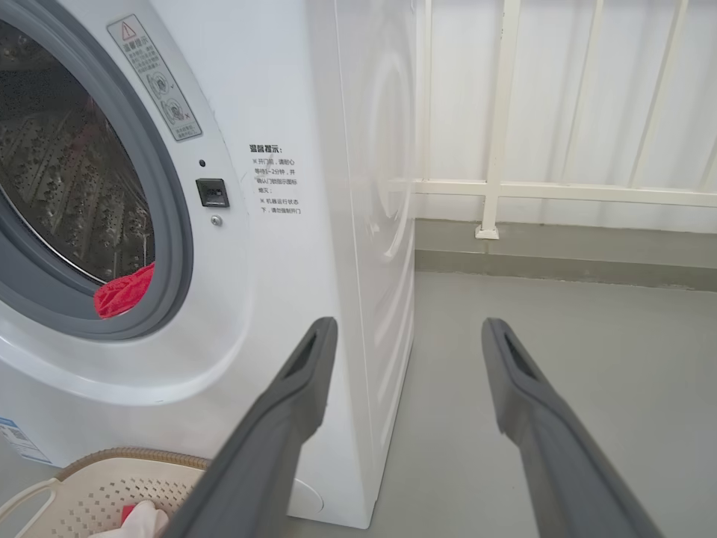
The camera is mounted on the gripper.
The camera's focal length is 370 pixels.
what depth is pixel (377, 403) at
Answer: Roughly 470mm.
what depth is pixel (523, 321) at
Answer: Roughly 916mm.
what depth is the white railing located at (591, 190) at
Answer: Roughly 1078mm.
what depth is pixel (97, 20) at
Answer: Roughly 269mm.
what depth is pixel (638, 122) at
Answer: Roughly 1012mm.
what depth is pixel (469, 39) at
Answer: Roughly 1073mm.
